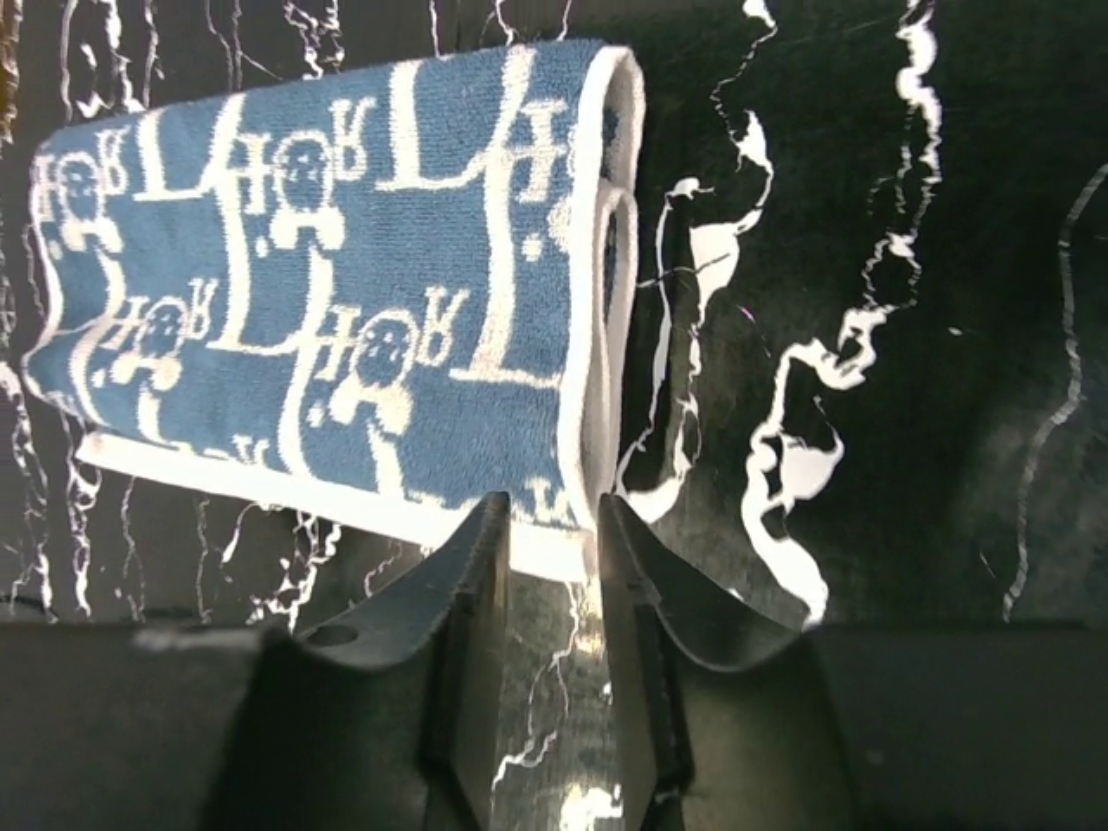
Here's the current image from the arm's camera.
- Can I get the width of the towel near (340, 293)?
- ~14.4 cm
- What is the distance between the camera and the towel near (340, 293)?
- ~21.4 cm
